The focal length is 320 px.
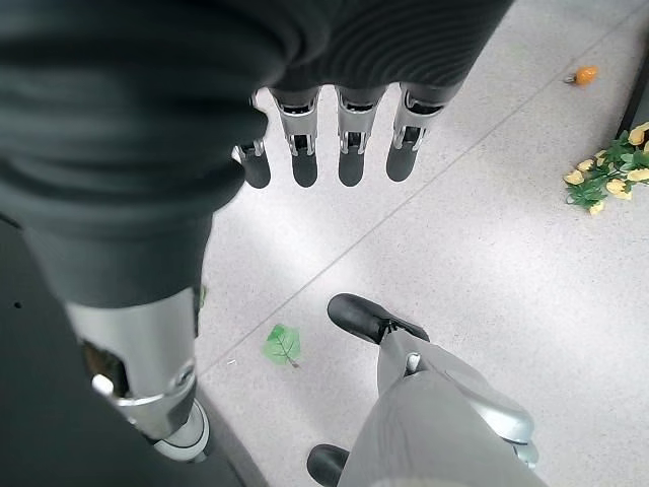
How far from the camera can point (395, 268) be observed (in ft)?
2.12

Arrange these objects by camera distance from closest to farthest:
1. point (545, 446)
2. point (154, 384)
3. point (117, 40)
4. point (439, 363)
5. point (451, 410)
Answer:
1. point (117, 40)
2. point (154, 384)
3. point (451, 410)
4. point (439, 363)
5. point (545, 446)

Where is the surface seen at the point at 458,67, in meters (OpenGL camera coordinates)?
(0.039, 0.051, -0.085)

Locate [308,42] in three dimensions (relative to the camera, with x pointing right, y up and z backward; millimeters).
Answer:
(0, 41, -60)

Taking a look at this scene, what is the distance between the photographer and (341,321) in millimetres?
613

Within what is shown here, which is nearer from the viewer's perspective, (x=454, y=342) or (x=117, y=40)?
(x=117, y=40)

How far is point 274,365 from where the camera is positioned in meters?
0.65

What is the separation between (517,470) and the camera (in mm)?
157

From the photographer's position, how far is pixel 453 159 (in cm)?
65.5

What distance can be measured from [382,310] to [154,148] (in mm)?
609

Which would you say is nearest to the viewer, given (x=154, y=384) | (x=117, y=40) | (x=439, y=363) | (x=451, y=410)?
(x=117, y=40)

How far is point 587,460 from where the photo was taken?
0.58 m

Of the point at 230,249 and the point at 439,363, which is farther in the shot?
the point at 230,249

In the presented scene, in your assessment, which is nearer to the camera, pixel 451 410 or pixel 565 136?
pixel 451 410

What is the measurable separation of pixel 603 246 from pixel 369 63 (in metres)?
0.76

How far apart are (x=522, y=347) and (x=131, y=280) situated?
718 millimetres

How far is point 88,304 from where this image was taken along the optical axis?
6.3 centimetres

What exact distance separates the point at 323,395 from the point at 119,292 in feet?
2.07

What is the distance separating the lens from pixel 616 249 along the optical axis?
1.988ft

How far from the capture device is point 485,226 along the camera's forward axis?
2.086 feet

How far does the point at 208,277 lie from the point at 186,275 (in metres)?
0.64

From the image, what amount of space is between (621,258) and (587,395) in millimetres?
265

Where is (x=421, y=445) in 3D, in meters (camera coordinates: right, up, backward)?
(0.058, -0.097, -0.167)
